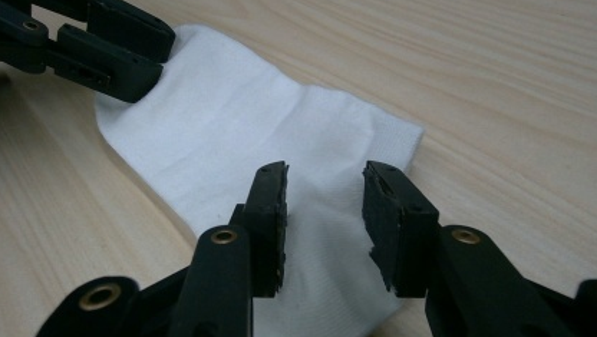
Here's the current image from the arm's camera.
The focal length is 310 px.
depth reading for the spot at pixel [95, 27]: 161mm
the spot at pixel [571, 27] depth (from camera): 158mm
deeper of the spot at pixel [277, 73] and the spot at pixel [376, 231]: the spot at pixel [277, 73]
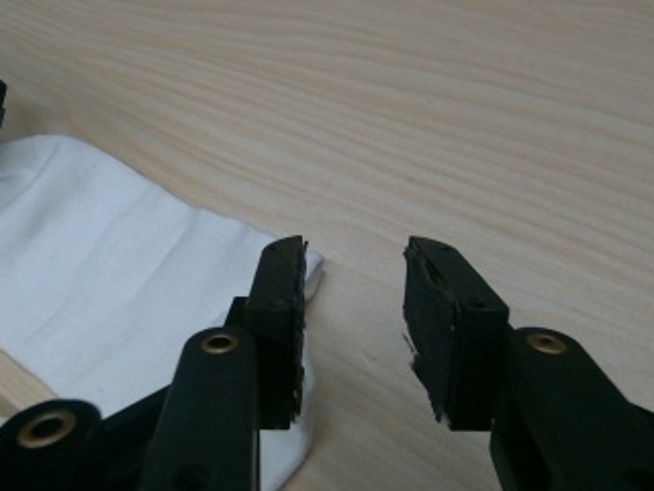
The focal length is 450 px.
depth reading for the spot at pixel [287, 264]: 88mm
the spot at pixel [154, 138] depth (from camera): 201mm
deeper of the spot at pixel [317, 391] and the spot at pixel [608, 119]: the spot at pixel [608, 119]
